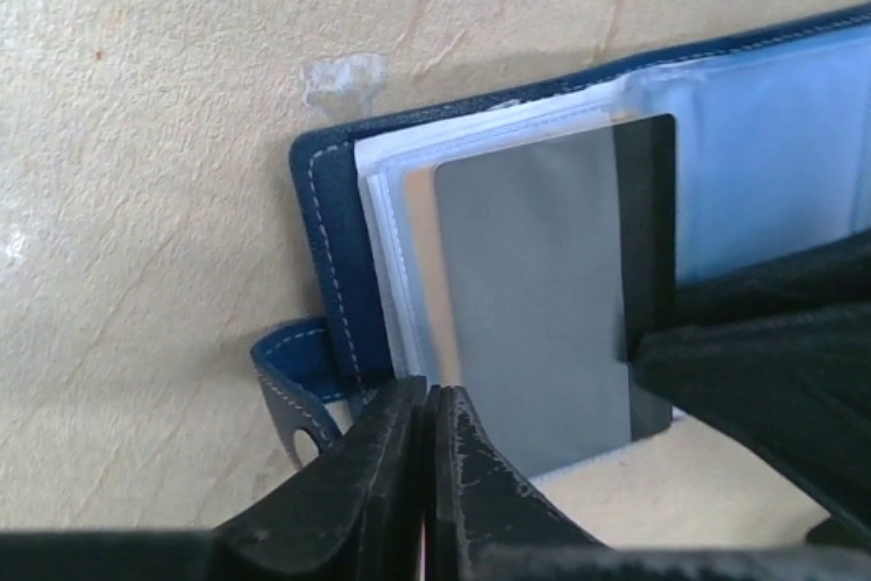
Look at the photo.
- Looking down the gripper's axis, how far ahead of the tips is the card holder near (322,360) (cm)? Leave out the unit.
= 0.7
- Horizontal alignment with the card holder near (322,360) requires moving which way, left or right?
= left
